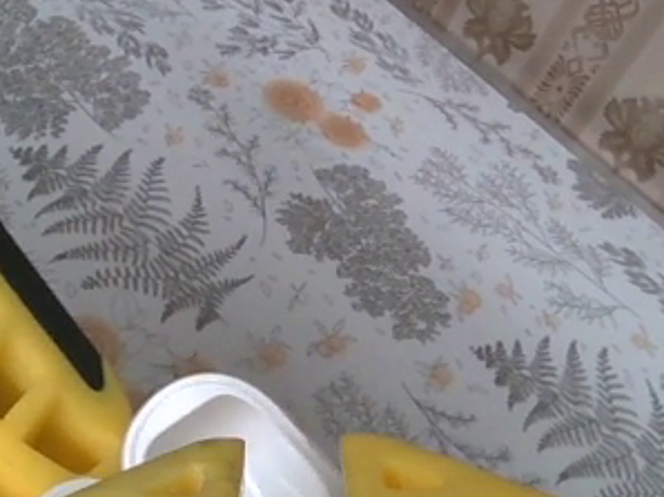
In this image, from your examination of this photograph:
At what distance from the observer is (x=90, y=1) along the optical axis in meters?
0.590

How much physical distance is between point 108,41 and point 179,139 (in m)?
0.097

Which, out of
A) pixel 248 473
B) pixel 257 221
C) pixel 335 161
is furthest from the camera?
pixel 335 161

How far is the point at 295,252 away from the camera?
513 millimetres

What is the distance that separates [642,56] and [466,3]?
0.151m

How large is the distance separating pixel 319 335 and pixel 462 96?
25.1 cm

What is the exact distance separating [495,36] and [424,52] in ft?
0.226

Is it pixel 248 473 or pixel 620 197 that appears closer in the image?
pixel 248 473

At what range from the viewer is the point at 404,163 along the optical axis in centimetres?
58.6

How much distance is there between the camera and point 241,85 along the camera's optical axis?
0.585m

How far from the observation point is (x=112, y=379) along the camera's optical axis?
0.442 feet

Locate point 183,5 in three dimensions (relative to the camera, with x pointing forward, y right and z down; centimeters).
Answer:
(61.9, -10.9, -17.8)

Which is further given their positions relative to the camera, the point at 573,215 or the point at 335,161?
the point at 573,215

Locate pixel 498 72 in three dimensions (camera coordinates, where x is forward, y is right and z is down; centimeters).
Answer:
(70.2, 13.4, -14.3)

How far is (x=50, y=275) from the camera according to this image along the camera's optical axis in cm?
45.4

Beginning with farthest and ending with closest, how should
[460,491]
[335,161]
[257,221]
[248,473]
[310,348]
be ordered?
1. [335,161]
2. [257,221]
3. [310,348]
4. [248,473]
5. [460,491]

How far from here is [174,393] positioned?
11.2 centimetres

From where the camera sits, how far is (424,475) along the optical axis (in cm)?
8.4

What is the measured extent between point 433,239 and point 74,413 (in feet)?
1.438

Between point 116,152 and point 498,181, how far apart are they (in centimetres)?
25.8

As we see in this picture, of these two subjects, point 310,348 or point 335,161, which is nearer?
point 310,348

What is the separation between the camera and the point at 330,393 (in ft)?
1.525

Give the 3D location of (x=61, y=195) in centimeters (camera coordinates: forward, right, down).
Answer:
(48.6, -15.4, -3.0)
